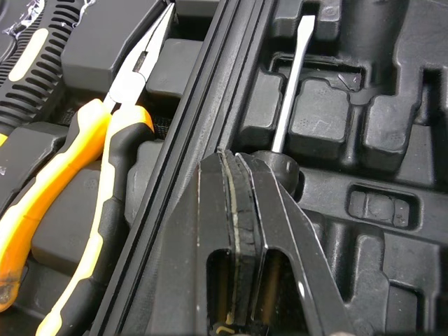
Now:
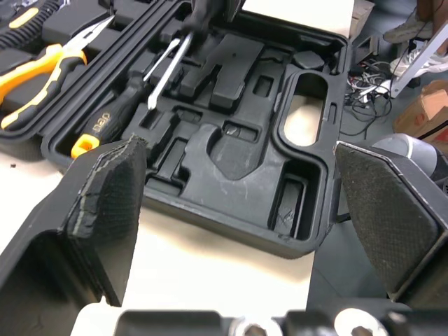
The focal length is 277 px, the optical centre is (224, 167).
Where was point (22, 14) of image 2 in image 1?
[25, 47]
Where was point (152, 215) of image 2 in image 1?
out of view
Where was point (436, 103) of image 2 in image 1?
out of view
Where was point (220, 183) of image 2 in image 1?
out of view
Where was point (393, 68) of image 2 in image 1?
out of view
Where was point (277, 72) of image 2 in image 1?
out of view
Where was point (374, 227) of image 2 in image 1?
on the gripper
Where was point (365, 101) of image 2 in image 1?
out of view
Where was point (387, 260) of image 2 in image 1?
on the gripper
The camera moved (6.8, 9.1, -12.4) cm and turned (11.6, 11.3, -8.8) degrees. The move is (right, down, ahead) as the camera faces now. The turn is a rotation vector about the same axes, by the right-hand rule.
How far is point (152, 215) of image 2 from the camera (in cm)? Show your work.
Same point in image 1: out of view, so can't triangulate
Depth by eye: about 19.1 cm
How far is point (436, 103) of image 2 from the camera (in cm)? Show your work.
Same point in image 1: out of view, so can't triangulate
Depth by eye: about 103.7 cm
